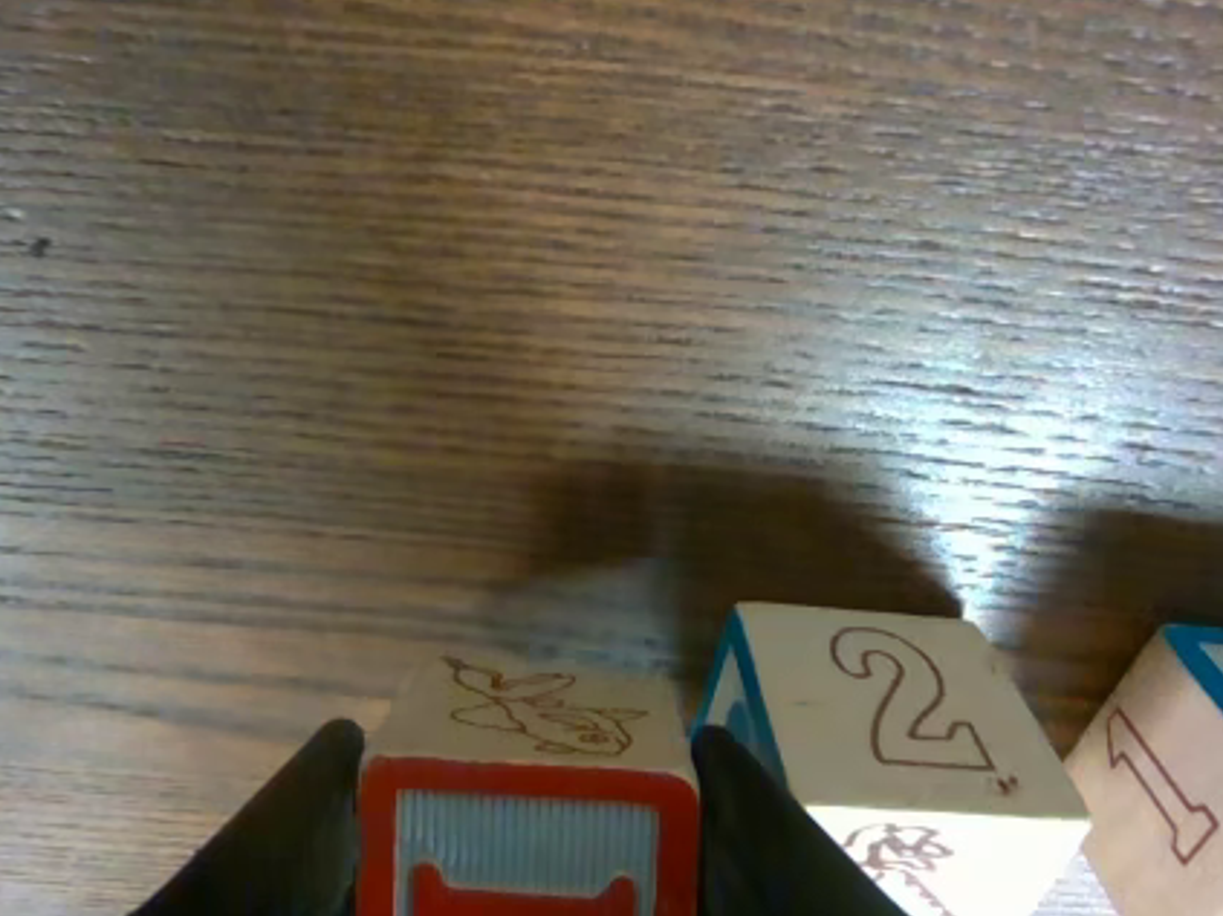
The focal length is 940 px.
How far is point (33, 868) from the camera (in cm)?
14.1
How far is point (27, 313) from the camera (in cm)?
9.2
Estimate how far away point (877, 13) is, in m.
0.078
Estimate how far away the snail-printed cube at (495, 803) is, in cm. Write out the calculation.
Actual span ~ 2.8 cm
Opposite edges: (359, 803), (695, 803)
Span in the image = 695 - 359 = 336 px
Depth = focal length * actual span / span in the image = 940 * 2.8 / 336 = 7.8 cm
